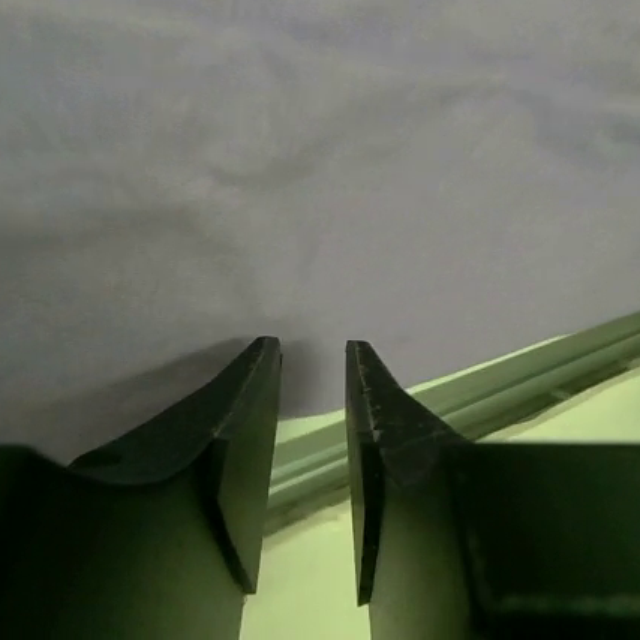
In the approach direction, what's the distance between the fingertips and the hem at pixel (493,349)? 4.5 centimeters.
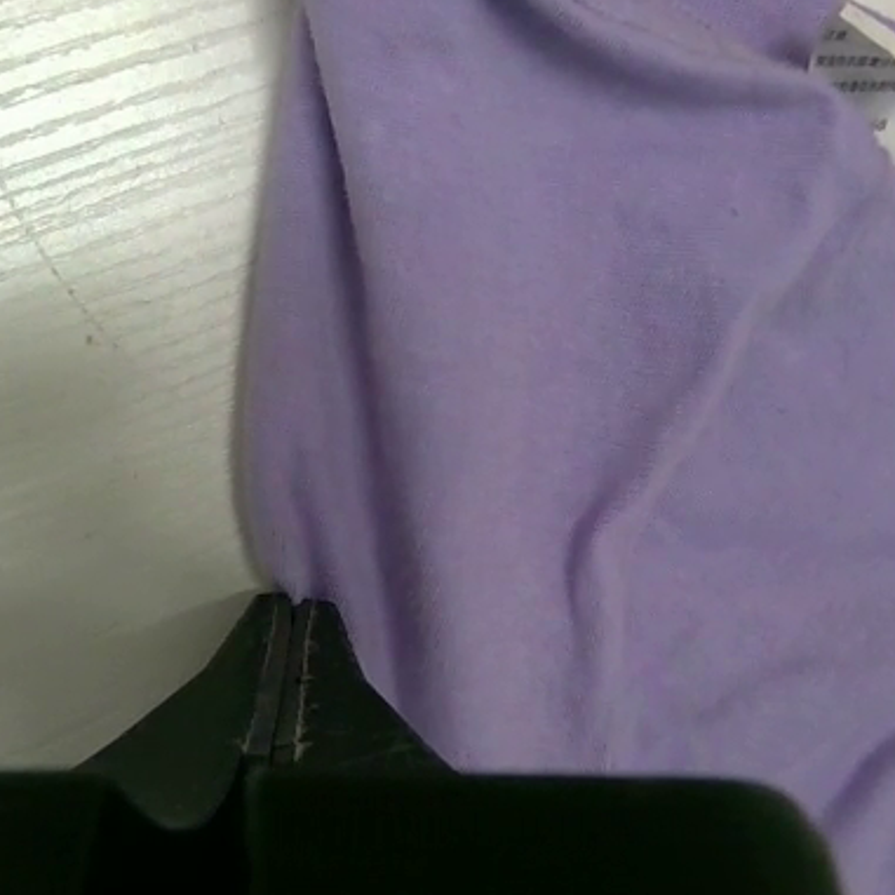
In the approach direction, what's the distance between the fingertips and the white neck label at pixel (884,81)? 7.1 centimeters.
